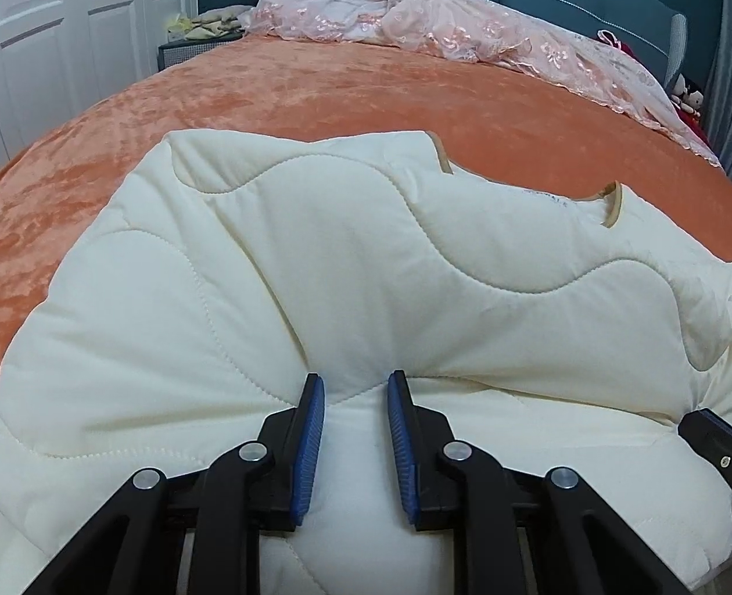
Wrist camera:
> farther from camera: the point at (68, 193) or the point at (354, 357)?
The point at (68, 193).
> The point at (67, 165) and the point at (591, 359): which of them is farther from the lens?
The point at (67, 165).
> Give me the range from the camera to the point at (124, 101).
375mm.
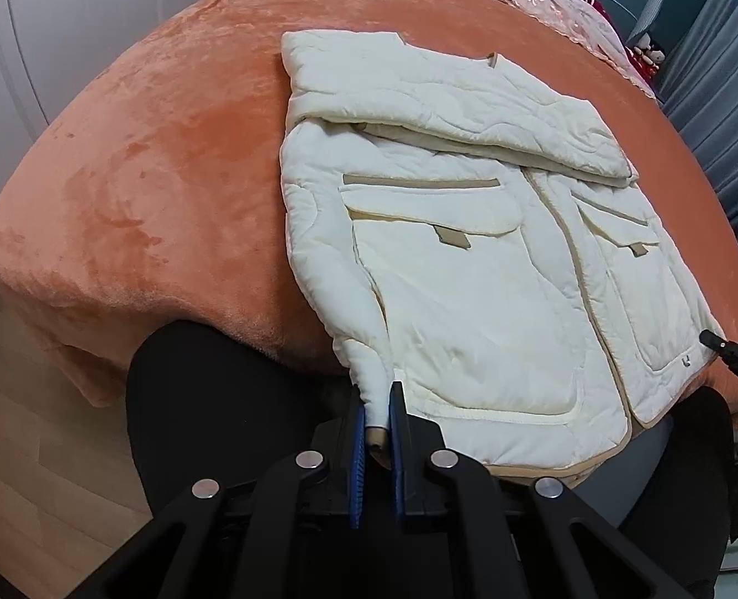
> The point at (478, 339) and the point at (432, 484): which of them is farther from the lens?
The point at (478, 339).
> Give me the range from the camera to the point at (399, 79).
259mm.
